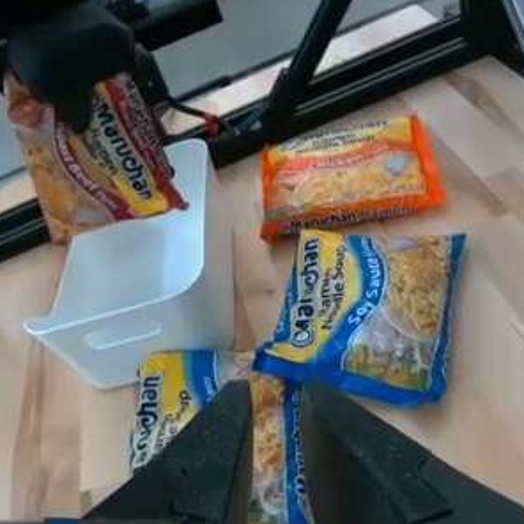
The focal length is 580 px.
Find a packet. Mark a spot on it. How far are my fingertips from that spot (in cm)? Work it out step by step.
Where the fingertips would meet: at (277, 405), depth ~ 11.0 cm
Packet: at (358, 342), depth ~ 34.3 cm
Ahead = object depth - fingertip depth = 34.3 - 11.0 = 23.3 cm
Right of the fingertips ~ 7.0 cm
Down from the fingertips ~ 0.4 cm
Straight-line distance = sqrt(ahead**2 + right**2 + down**2) = sqrt(23.3**2 + 7.0**2 + 0.4**2) = 24.3 cm
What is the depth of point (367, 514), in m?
0.070
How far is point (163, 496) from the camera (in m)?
0.063
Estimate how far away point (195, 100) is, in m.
0.712
